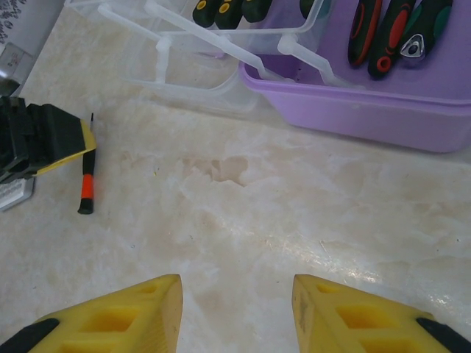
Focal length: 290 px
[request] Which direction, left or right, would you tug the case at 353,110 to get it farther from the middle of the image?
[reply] Right.
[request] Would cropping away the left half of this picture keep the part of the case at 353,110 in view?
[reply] Yes.
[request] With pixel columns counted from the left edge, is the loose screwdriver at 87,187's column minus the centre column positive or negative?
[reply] Negative.
